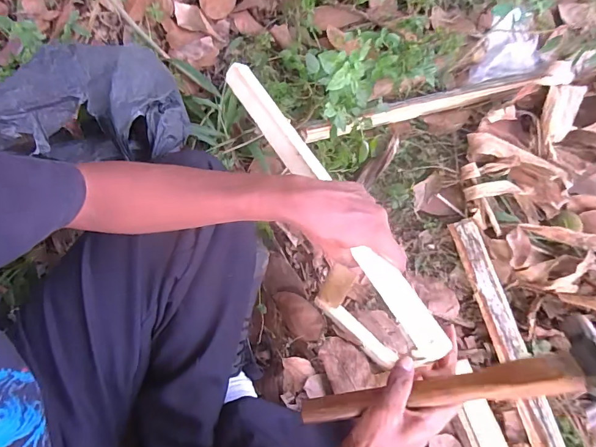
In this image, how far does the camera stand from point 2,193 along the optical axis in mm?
308

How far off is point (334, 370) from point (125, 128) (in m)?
0.444

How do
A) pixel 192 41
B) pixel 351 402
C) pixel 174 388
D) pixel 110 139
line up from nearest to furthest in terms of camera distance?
pixel 351 402
pixel 174 388
pixel 110 139
pixel 192 41

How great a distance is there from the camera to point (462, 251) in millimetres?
670

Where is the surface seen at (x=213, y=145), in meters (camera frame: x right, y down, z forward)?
(-0.146, -0.134, 0.687)

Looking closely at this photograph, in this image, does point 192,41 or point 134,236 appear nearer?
point 134,236

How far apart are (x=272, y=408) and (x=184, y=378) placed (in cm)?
13.1

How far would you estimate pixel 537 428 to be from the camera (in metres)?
0.573

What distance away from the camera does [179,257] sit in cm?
45.7

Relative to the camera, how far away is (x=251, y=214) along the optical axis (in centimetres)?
41.4

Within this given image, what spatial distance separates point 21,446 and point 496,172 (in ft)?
2.398

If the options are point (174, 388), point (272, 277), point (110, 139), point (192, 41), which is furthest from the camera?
point (192, 41)

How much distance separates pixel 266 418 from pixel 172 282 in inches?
8.52

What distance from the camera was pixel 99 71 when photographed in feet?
1.740

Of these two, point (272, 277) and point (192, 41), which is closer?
point (272, 277)

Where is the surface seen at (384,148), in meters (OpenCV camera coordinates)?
(0.147, -0.130, 0.722)

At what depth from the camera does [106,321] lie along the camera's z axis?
450 millimetres

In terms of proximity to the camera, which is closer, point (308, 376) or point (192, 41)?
point (308, 376)

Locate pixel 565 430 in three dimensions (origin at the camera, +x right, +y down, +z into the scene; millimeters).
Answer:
(361, 282, 581)

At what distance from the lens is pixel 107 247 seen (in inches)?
17.27

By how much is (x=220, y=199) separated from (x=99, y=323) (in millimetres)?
208

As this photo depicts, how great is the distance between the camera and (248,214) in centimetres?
41.6

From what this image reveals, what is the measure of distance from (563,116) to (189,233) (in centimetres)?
64.3
